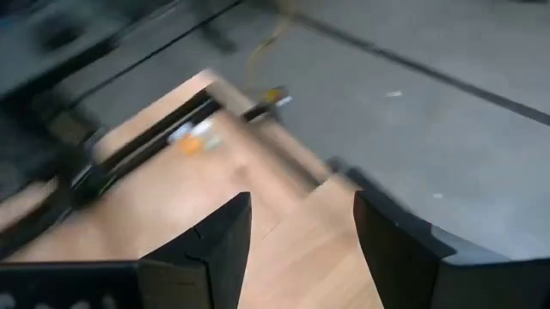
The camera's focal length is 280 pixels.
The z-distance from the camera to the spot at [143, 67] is 8.4 feet.
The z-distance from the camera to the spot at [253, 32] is 8.3 feet.
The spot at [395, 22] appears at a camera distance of 7.1 feet.
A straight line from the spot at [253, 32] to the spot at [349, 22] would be 2.8 feet long.
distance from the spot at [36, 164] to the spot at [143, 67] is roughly 7.8 feet
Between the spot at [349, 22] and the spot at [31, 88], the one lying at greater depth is the spot at [349, 22].
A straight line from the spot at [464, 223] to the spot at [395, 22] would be 5.4 feet long.
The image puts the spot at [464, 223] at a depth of 3.9 feet.
